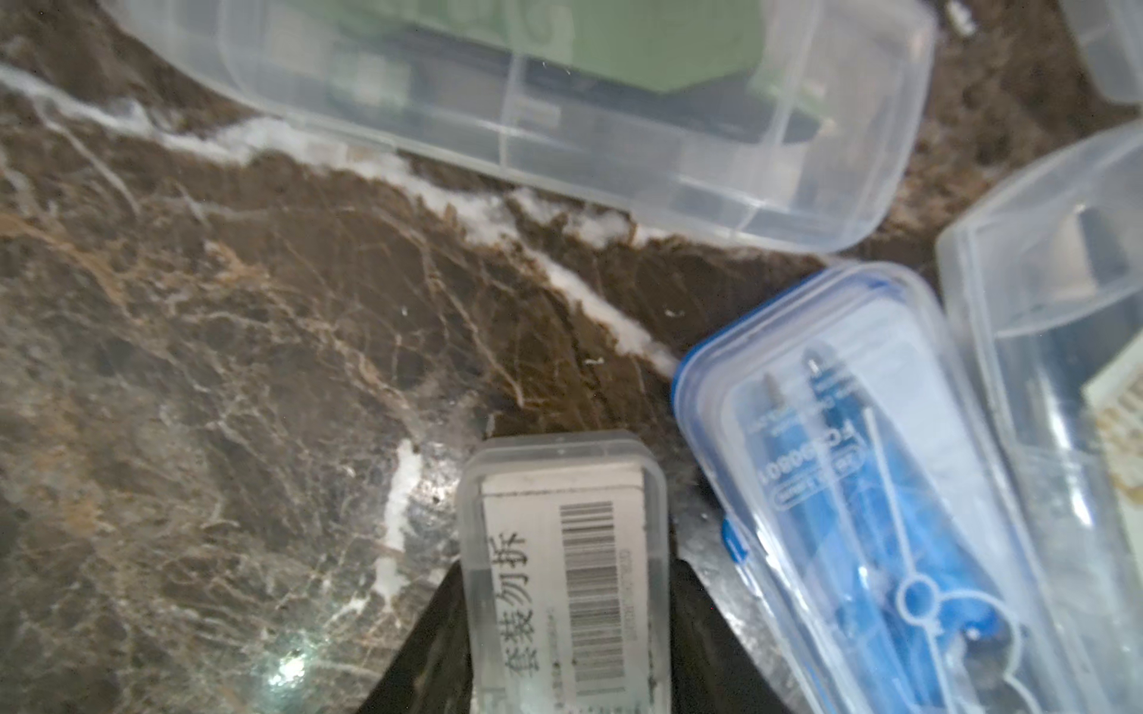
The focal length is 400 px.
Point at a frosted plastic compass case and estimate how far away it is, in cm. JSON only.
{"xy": [831, 420], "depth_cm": 7.5}
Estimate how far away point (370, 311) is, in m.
0.09
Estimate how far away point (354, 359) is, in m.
0.09
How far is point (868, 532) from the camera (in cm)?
7.8
